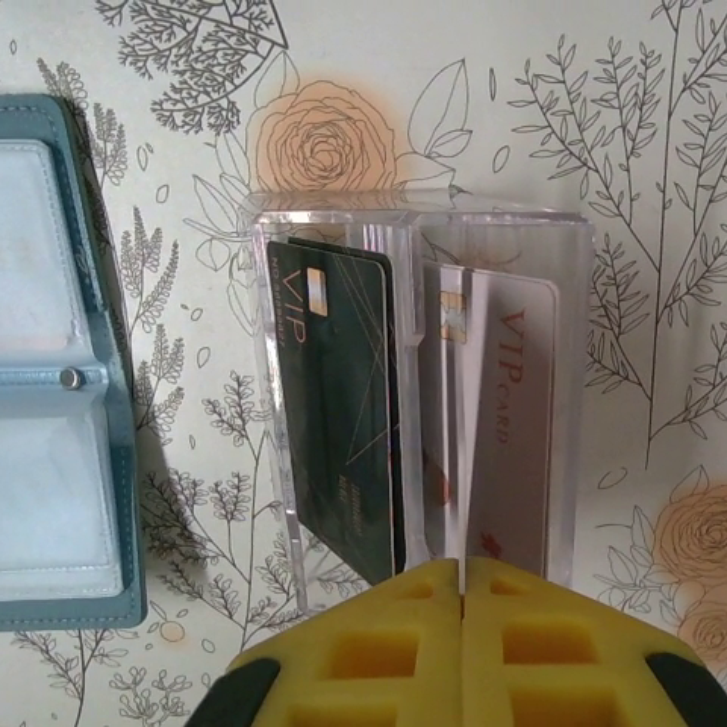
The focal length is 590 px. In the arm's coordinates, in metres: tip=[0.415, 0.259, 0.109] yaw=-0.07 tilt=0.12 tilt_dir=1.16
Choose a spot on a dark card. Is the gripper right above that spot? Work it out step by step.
Dark card: at (343, 409)
Spot straight below the gripper: (450, 475)
Offset right in the picture ~ -0.026 m
Offset up in the picture ~ 0.007 m
Picture right, in the arm's axes = (cos(yaw), sin(yaw)) = (cos(-0.07), sin(-0.07)) = (0.998, -0.070)
Picture up, in the arm's axes = (-sin(yaw), cos(yaw)) = (0.070, 0.998)
Move = offset right * picture right + offset up * picture up = -0.026 * (0.998, -0.070) + 0.007 * (0.070, 0.998) = (-0.025, 0.009) m
New position = tip + move = (0.415, 0.259) + (-0.025, 0.009) = (0.390, 0.268) m
Length of the move = sqrt((-0.025)**2 + 0.009**2) = 0.027 m
Lined up (within 0.02 m)? 0.027 >= 0.02, so no
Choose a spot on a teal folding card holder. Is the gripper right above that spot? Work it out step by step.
Teal folding card holder: at (40, 379)
Spot straight below the gripper: (450, 475)
Offset right in the picture ~ -0.118 m
Offset up in the picture ~ 0.007 m
Picture right, in the arm's axes = (cos(yaw), sin(yaw)) = (cos(-0.07), sin(-0.07)) = (0.998, -0.070)
Picture up, in the arm's axes = (-sin(yaw), cos(yaw)) = (0.070, 0.998)
Move = offset right * picture right + offset up * picture up = -0.118 * (0.998, -0.070) + 0.007 * (0.070, 0.998) = (-0.117, 0.015) m
New position = tip + move = (0.415, 0.259) + (-0.117, 0.015) = (0.298, 0.274) m
Length of the move = sqrt((-0.117)**2 + 0.015**2) = 0.118 m
Lined up (within 0.02 m)? 0.118 >= 0.02, so no
